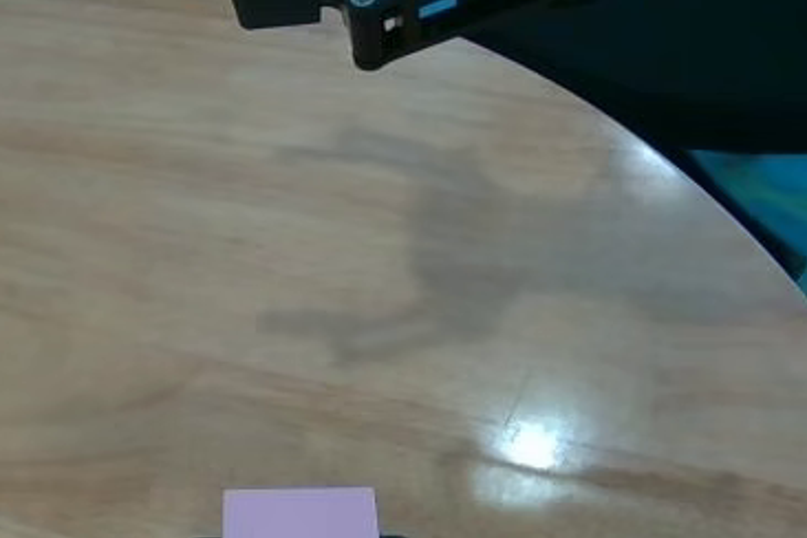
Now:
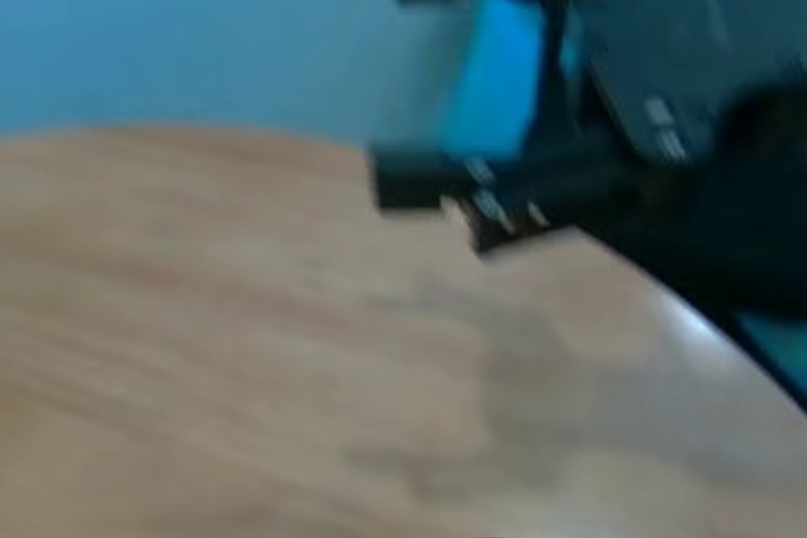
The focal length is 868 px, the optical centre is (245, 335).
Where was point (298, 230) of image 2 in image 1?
[204, 81]
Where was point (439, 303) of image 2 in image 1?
[361, 149]
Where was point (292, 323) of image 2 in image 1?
[199, 184]
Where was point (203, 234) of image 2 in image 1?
[99, 95]
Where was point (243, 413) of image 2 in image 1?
[149, 287]
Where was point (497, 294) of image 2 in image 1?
[423, 134]
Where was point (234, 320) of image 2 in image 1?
[136, 186]
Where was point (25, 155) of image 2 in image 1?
out of view
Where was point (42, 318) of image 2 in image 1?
out of view
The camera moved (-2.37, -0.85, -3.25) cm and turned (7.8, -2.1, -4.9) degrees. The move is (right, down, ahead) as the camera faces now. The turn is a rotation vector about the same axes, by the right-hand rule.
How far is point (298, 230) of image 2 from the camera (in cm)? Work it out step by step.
Same point in image 1: (204, 81)
Lens distortion: small
Corrected for the turn = (204, 81) rotated by (-7.8, 2.1, 4.9) degrees = (253, 204)
Disparity in x = 253 - 298 = -45 px
Pixels from centre = 253 - 245 = 8 px
Depth = (focal length * move right - pixels from centre * move ahead) / disparity = (868 * (-2.37) - 8 * (-3.25)) / (-45) = (-2057.16 - (-26)) / (-45) = -2031.16 / (-45) = 45.1 cm
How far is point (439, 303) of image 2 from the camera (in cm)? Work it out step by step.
Same point in image 1: (361, 149)
Lens distortion: small
Corrected for the turn = (361, 149) rotated by (-7.8, 2.1, 4.9) degrees = (401, 281)
Disparity in x = 401 - 439 = -38 px
Pixels from centre = 401 - 245 = 156 px
Depth = (focal length * move right - pixels from centre * move ahead) / disparity = (868 * (-2.37) - 156 * (-3.25)) / (-38) = (-2057.16 - (-507)) / (-38) = -1550.16 / (-38) = 40.8 cm
